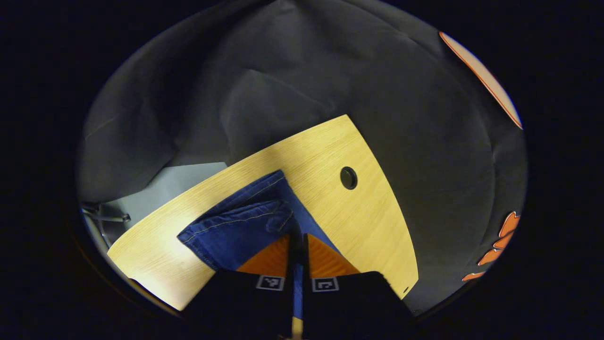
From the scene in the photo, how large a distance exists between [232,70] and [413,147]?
2.009ft

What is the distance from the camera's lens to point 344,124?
0.430 m

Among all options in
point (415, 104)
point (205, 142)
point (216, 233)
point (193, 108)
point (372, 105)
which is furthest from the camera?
point (205, 142)

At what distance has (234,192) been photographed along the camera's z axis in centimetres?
22.3

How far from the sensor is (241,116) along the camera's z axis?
576mm

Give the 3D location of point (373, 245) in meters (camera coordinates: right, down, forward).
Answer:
(0.202, 0.230, 0.345)

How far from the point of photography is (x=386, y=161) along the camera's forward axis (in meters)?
0.427

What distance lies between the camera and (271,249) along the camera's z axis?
10.4 centimetres

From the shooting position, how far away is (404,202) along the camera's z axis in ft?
1.438

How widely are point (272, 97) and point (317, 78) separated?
18.5cm

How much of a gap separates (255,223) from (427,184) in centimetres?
45.1

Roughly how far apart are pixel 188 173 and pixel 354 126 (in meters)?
1.041

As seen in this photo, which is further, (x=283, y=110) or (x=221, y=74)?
(x=283, y=110)

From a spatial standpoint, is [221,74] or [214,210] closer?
[214,210]

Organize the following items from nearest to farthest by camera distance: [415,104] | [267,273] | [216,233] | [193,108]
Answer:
1. [267,273]
2. [216,233]
3. [415,104]
4. [193,108]

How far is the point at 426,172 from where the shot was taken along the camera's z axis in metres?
0.312

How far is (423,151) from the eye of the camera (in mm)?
293

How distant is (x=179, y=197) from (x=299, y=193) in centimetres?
21.5

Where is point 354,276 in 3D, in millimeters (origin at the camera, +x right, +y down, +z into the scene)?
(28, 63, 59)

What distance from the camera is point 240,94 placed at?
0.471 metres

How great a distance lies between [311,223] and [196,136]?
747mm

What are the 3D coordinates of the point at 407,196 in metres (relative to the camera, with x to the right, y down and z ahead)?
(0.357, 0.090, 0.414)

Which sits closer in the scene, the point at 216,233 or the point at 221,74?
the point at 216,233
